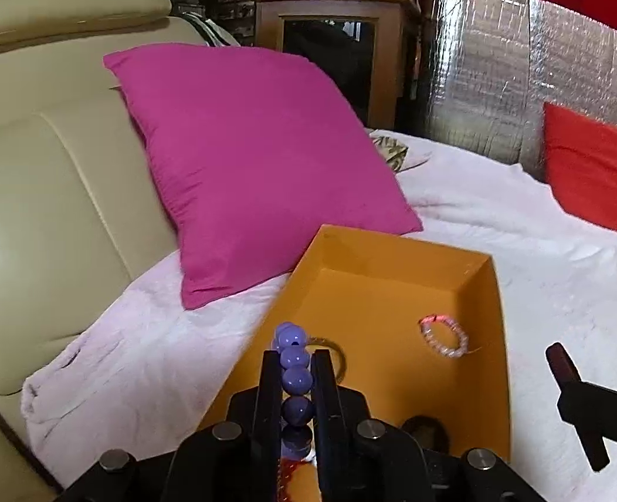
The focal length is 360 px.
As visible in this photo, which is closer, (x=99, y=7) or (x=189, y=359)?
(x=189, y=359)

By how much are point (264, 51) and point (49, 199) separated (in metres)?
0.384

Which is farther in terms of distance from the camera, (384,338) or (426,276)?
(426,276)

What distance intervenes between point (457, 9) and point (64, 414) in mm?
1293

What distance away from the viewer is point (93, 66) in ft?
1.514

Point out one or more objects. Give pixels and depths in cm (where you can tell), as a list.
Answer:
- white blanket (614,306)
- cream leather chair (10,194): 29.2 cm
- silver foil panel (526,59): 84.3 cm
- pink bead bracelet (444,336)
- red cushion (596,177)
- orange box (497,347): 27.2 cm

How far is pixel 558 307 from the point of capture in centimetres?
40.0

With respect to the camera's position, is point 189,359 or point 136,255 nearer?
point 189,359

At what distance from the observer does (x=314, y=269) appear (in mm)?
407

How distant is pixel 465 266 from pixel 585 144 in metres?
0.826

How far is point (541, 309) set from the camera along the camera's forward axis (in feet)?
1.302

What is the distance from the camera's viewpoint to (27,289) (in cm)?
29.3

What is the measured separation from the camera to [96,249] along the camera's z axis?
35.7cm

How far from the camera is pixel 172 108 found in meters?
0.386

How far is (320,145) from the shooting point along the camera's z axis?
47.3cm

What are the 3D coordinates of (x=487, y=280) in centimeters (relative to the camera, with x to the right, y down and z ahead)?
(19.4, 3.0, 35.4)

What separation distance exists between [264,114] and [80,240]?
0.271 metres

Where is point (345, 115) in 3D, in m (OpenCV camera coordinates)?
(0.060, -0.216, 0.545)
